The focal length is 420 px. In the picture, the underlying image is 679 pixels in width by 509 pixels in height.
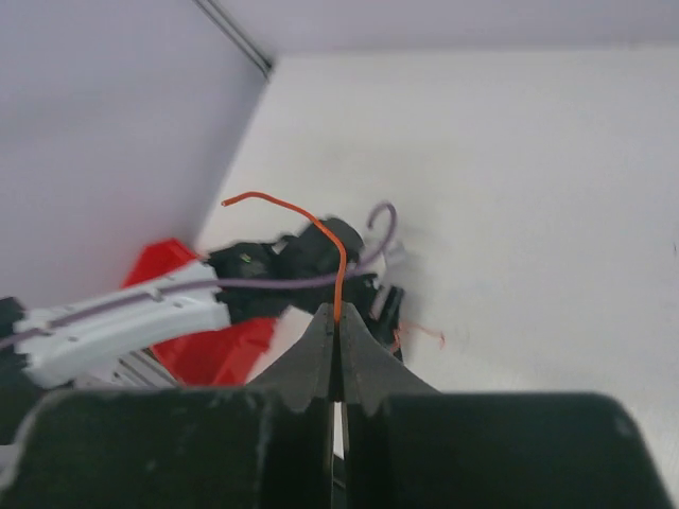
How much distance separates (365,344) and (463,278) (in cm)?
52.9

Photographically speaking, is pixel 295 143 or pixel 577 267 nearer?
pixel 577 267

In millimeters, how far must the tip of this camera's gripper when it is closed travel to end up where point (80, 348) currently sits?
333

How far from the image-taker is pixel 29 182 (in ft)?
2.27

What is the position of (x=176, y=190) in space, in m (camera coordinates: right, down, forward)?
(-0.365, -0.155, 0.916)

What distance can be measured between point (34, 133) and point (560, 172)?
827mm

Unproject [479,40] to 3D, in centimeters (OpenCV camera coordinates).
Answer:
(23.2, -36.9, 68.9)

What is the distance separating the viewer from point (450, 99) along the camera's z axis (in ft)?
2.31

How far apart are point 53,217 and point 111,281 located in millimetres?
175

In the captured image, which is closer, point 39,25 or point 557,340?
point 557,340

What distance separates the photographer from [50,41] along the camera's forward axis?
2.172ft

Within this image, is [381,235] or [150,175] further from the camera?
[150,175]

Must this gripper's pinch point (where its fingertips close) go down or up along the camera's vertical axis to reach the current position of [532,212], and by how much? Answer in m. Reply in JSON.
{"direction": "up", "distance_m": 0.085}

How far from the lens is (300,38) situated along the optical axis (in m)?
0.87

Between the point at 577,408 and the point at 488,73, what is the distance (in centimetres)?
76.1

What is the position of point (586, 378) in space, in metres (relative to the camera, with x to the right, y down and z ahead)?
(0.296, 0.142, 0.494)

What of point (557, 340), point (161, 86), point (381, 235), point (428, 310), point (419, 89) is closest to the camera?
point (557, 340)

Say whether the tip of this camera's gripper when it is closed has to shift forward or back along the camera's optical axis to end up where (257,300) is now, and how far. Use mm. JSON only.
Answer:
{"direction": "forward", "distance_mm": 284}

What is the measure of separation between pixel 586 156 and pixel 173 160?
777 millimetres

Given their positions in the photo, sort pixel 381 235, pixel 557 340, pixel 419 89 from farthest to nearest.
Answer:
pixel 419 89 → pixel 381 235 → pixel 557 340

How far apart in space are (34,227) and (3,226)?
43 millimetres

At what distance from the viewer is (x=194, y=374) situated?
2.345 ft

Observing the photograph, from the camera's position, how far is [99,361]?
15.46 inches

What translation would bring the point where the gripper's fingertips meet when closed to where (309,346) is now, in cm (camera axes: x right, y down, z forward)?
(-0.6, 0.3, -4.9)

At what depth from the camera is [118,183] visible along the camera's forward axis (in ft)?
2.66

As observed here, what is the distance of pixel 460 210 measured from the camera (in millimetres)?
634

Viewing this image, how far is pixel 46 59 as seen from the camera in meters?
0.66
